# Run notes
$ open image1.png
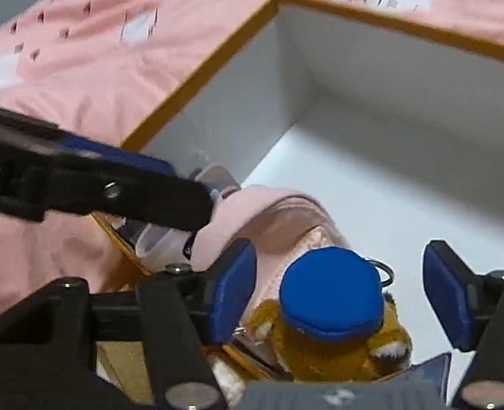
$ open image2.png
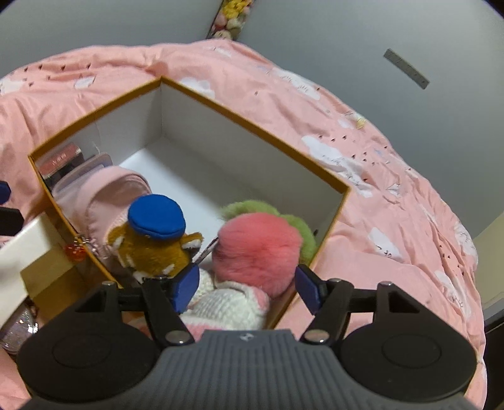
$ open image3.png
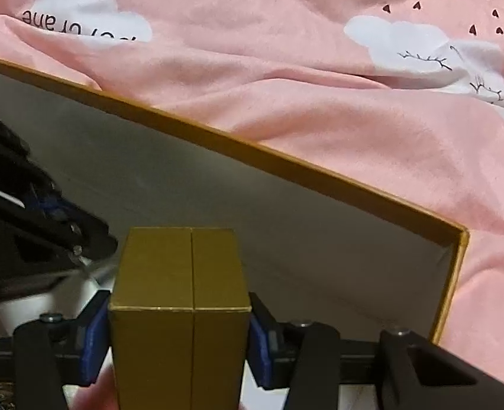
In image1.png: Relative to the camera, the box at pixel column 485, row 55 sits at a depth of two hundred sixty-two millimetres.
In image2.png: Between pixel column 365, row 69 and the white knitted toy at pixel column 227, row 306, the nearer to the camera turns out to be the white knitted toy at pixel column 227, row 306.
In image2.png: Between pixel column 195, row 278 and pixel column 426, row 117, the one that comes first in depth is pixel column 195, row 278.
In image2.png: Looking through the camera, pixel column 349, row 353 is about forty-six millimetres away.
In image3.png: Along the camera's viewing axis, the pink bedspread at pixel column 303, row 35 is three hundred eighty-eight millimetres out.
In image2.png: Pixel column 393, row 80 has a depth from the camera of one thousand four hundred twenty-two millimetres.
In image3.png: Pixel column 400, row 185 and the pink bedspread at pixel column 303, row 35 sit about one hundred seventy-one millimetres from each other.
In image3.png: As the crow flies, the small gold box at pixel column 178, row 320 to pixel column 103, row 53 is three hundred seven millimetres.
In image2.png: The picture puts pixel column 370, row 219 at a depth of four hundred eighty-four millimetres.
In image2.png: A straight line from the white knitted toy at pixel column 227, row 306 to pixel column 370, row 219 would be four hundred forty-eight millimetres long.
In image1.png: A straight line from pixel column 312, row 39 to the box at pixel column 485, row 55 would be one hundred fifty-eight millimetres long.
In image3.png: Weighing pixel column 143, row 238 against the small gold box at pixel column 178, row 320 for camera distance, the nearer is the small gold box at pixel column 178, row 320.
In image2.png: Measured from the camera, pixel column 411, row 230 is five hundred seventy millimetres away.
